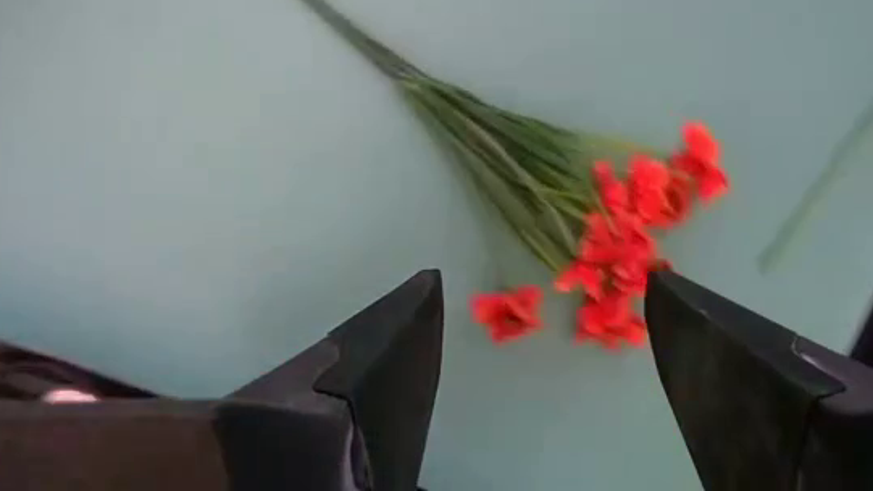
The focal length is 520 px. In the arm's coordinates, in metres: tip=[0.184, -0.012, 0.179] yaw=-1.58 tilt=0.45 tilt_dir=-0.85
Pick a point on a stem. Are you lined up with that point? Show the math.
Stem: pixel (392, 65)
Spot straight below the gripper: (406, 225)
Error right in the picture: about -0.005 m
Error up in the picture: about 0.082 m
Picture right, in the arm's axes = (cos(yaw), sin(yaw)) = (cos(-1.58), sin(-1.58)) = (-0.009, -1.000)
Picture up, in the arm's axes = (-sin(yaw), cos(yaw)) = (1.000, -0.009)
Move = error right * picture right + error up * picture up = -0.005 * (-0.009, -1.000) + 0.082 * (1.000, -0.009) = (0.082, 0.004) m
New position = tip + move = (0.184, -0.012) + (0.082, 0.004) = (0.266, -0.008) m
Distance to move = sqrt(0.082^2 + 0.004^2) = 0.082 m
Lined up (within 0.02 m)? 0.082 >= 0.02, so no
